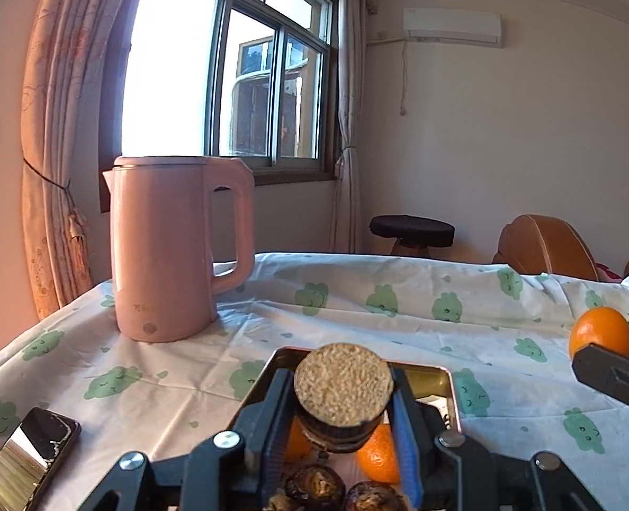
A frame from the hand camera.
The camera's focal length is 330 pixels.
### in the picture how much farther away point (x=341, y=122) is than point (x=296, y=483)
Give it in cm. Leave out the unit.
207

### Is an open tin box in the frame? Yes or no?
Yes

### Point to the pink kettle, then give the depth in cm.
(x=167, y=251), 34 cm

